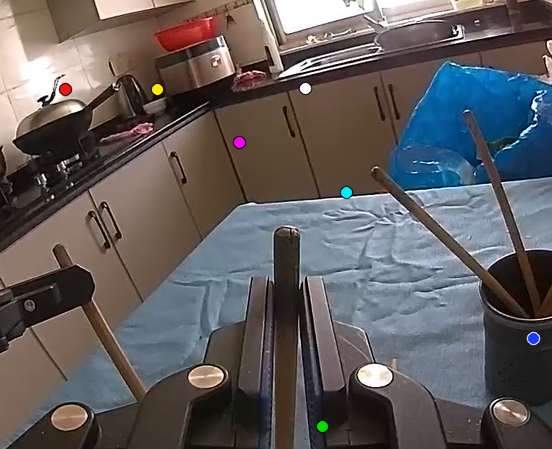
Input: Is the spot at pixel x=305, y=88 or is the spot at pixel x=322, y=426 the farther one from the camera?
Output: Comparing how far the spot at pixel x=305, y=88 and the spot at pixel x=322, y=426 are from the camera, the farther is the spot at pixel x=305, y=88.
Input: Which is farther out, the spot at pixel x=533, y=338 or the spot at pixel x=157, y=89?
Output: Between the spot at pixel x=533, y=338 and the spot at pixel x=157, y=89, the greater distance from the camera belongs to the spot at pixel x=157, y=89.
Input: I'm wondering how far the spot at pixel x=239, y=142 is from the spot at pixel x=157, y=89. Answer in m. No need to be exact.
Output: From the spot at pixel x=157, y=89 to the spot at pixel x=239, y=142 it is 0.6 m.
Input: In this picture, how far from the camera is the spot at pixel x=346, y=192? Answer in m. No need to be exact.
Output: The distance from the camera to the spot at pixel x=346, y=192 is 1.8 m.
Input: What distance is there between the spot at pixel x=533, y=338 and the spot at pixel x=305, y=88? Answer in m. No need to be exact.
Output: The Euclidean distance from the spot at pixel x=533, y=338 to the spot at pixel x=305, y=88 measures 1.5 m.
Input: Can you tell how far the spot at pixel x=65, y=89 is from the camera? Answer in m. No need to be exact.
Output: From the lens, the spot at pixel x=65, y=89 is about 1.7 m away.
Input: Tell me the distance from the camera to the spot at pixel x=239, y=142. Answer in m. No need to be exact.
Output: The spot at pixel x=239, y=142 lies at roughly 1.8 m from the camera.
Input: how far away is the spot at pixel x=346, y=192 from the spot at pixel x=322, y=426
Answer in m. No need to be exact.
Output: distance from the spot at pixel x=322, y=426 to the spot at pixel x=346, y=192 is roughly 1.7 m
